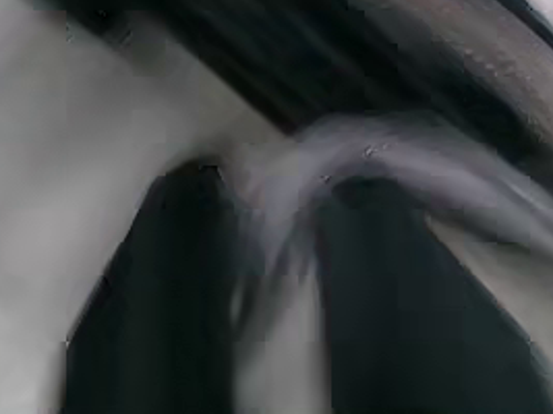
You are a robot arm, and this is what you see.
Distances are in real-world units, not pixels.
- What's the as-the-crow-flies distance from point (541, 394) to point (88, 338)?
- Estimated: 37 mm.
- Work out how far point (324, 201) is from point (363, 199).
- I get 4 mm.
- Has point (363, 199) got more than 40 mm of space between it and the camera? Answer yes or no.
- yes
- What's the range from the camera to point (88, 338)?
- It's 68 mm away.
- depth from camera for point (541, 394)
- It's about 70 mm away.
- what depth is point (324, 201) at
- Roughly 82 mm.
